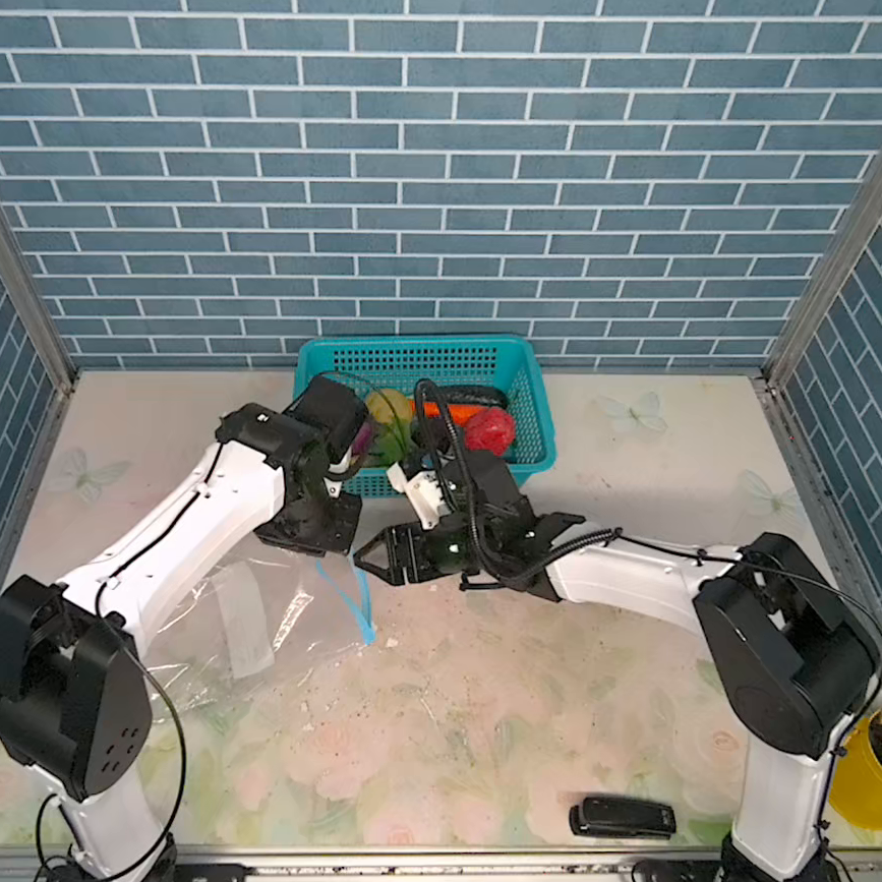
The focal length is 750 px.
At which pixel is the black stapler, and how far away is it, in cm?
(631, 815), 78.4 cm
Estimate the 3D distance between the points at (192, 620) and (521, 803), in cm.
45.3
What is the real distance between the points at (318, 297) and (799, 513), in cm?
77.2
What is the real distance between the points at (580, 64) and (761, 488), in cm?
64.3
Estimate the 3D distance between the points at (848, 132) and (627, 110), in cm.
29.4
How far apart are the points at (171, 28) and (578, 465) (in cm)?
78.1
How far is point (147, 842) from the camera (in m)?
0.636
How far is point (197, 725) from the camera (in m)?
0.871
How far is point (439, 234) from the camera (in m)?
1.063
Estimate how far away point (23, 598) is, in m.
0.469
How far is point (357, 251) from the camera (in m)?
1.086
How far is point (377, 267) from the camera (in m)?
1.099
